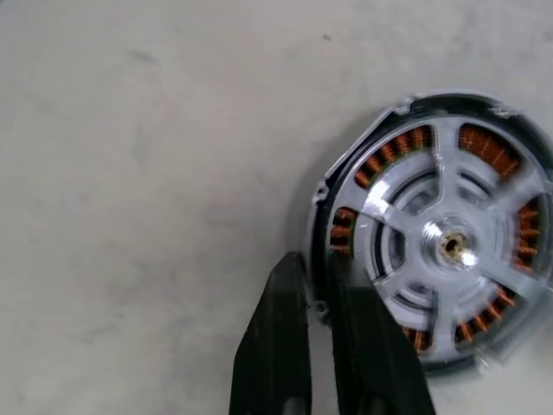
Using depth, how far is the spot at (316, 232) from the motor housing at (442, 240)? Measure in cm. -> Roughly 3.6 cm in a straight line.
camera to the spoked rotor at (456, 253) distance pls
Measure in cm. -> Maybe 10.5 cm.
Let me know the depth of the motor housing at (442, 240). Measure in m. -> That's 0.103 m.
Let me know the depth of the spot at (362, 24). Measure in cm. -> About 11.3 cm from the camera.
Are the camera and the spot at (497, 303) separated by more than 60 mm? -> Yes
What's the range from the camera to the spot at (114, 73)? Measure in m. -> Close to 0.098 m.
